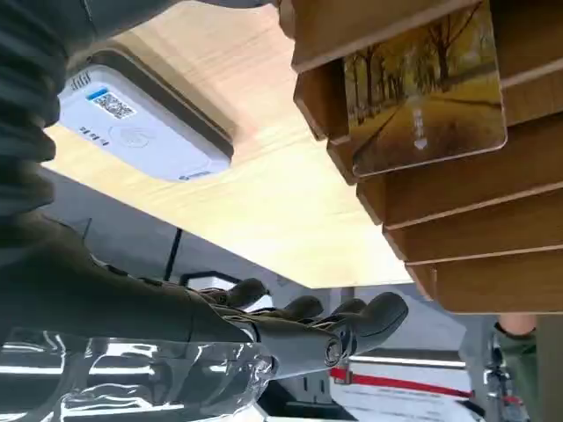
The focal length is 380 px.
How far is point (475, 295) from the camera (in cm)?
20.6
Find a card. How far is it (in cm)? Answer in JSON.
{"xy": [426, 89], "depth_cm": 13.3}
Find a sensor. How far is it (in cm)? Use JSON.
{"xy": [144, 128], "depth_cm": 27.9}
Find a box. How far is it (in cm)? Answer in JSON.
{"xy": [552, 167], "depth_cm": 14.5}
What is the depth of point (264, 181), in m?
0.386
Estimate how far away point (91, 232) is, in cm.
302.5
